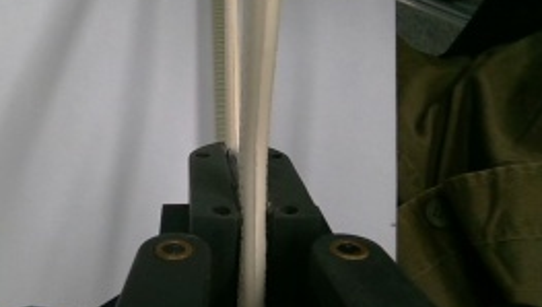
1. Say which is nearer to the lens: pixel (227,169) or pixel (211,244).
pixel (211,244)
2. Determine whether pixel (400,233) is positioned farther from the camera than pixel (93,221). True or false?
true
3. What's the camera's distance to pixel (149,295), in millimetres? Roughly is fine. Number only.
63
4. Find the difference in distance from the camera, pixel (479,231) versus pixel (48,285). Answer in millimetres. Roughly is fine. Number only.
80
5. In three-dimensional space, how far apart are pixel (211,244) and pixel (400,233), in millimetres? Roughly is fine. Number only.
166
